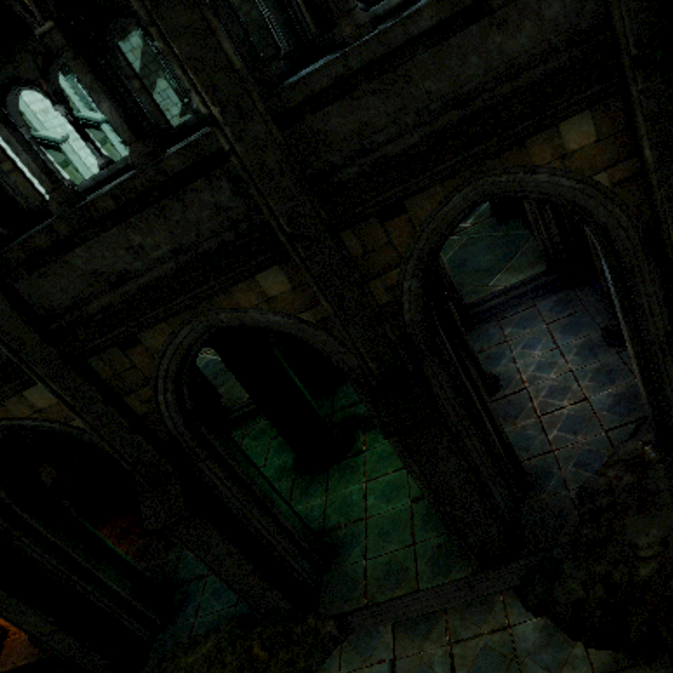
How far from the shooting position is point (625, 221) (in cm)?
536

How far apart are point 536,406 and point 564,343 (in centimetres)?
166

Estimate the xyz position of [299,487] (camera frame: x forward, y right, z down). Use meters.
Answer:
(10.61, -0.66, 2.92)

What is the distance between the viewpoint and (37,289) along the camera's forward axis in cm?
598

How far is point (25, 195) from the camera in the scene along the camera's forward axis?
1159 cm

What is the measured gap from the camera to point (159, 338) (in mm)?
6238

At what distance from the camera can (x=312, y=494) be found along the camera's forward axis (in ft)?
33.7

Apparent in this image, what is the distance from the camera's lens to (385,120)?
195 inches

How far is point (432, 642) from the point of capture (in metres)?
7.02

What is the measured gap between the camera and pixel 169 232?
559 cm

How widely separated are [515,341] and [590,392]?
2283 mm

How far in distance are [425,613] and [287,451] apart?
5.12 meters

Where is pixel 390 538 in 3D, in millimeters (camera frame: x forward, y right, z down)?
(8476, 867, 3152)

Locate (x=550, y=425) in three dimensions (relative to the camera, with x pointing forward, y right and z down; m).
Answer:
(8.60, 3.44, 1.43)

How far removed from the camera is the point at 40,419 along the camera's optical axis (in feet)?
22.6

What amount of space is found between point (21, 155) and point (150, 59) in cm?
1747

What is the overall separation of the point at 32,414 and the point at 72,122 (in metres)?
6.31
